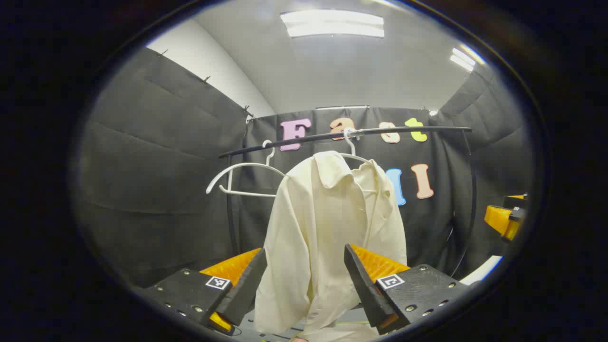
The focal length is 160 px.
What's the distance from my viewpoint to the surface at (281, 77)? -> The camera is 2.02 m from the surface at (281, 77).
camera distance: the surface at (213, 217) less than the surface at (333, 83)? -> Yes
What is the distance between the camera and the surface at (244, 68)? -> About 1.74 m.
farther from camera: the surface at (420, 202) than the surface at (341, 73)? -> No
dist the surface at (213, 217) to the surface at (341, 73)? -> Approximately 2.62 m.
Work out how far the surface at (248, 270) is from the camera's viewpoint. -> 0.09 m from the camera.
